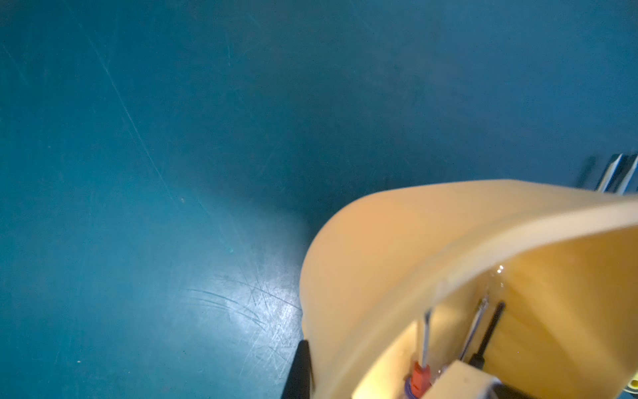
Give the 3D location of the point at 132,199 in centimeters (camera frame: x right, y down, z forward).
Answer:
(-11.6, -0.2, 14.0)

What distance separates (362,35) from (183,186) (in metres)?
0.143

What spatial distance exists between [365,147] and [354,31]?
0.066m

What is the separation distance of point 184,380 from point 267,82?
20.9 centimetres

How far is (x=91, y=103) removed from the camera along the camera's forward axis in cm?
12.8

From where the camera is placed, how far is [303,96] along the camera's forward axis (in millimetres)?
140

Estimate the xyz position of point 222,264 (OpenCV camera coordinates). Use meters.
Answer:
(-0.066, 0.040, 0.154)

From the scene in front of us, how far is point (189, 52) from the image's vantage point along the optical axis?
0.129 m

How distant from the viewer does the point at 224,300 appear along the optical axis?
15.9 cm

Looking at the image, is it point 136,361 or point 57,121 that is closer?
point 57,121

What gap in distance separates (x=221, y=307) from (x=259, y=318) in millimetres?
28

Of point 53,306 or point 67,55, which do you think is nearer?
point 67,55

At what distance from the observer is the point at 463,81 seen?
0.150 metres

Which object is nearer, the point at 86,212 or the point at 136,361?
the point at 86,212

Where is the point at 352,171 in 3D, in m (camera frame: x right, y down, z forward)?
(0.024, -0.020, 0.153)

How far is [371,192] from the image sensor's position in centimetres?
15.6

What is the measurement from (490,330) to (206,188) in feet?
0.680

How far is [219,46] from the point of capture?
0.130 metres

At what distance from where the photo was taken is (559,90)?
0.159 metres

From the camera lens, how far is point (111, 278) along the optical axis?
5.79 inches

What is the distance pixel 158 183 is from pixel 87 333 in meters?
0.113
